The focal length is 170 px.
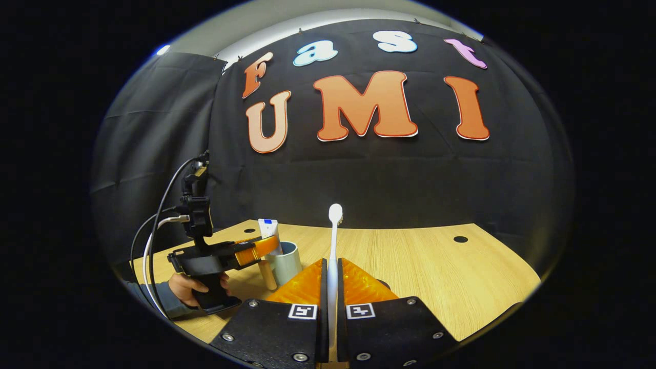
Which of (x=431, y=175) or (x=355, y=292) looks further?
(x=431, y=175)

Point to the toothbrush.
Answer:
(334, 241)

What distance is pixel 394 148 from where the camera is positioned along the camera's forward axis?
527 mm

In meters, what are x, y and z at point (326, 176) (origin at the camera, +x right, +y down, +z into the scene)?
(-0.016, -0.061, 0.660)

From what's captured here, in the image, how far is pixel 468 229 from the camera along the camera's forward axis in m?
0.43

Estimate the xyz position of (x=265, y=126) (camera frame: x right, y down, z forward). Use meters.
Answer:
(-0.319, -0.354, 0.716)

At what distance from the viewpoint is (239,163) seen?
801 millimetres

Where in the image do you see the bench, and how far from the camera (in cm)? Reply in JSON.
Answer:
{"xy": [435, 266], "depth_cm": 29.9}

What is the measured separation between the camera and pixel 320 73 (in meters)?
0.54

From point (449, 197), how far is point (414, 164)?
0.635 feet

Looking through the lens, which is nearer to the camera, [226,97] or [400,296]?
[400,296]

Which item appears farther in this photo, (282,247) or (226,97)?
(226,97)

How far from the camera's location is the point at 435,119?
1.419 ft

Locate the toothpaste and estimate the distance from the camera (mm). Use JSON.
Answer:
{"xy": [269, 233], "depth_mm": 272}

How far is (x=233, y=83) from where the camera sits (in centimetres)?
71.3

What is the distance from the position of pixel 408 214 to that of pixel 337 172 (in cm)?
33.0

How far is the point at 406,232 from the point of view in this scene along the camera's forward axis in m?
0.55

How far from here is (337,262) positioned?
5.12 inches

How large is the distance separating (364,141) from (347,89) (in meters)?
0.25

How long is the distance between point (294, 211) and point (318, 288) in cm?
70.4
